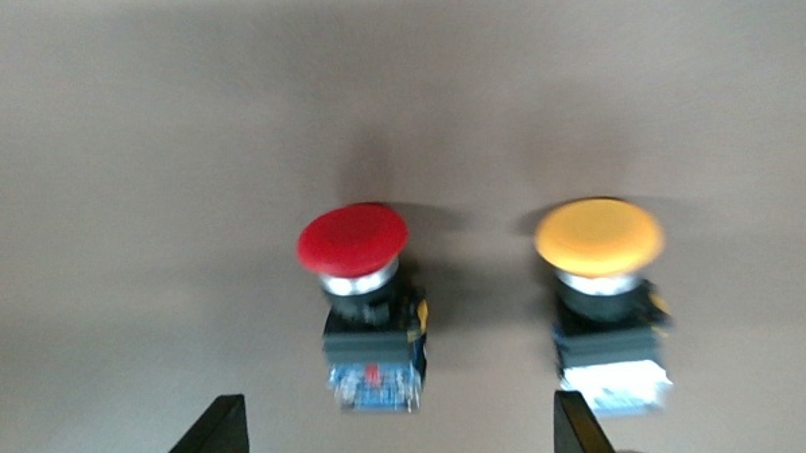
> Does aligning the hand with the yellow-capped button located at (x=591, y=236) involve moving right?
Yes.
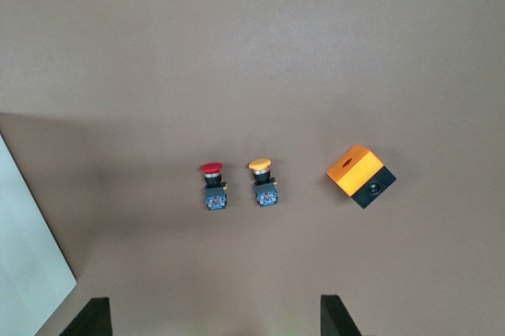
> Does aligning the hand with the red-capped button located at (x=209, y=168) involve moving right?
No.
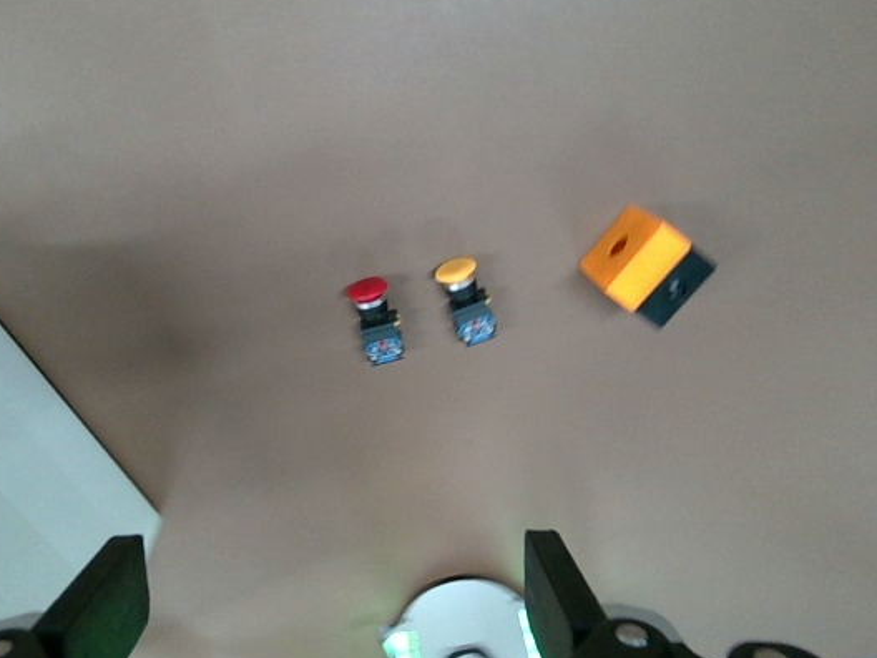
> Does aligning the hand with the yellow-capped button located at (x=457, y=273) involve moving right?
Yes.
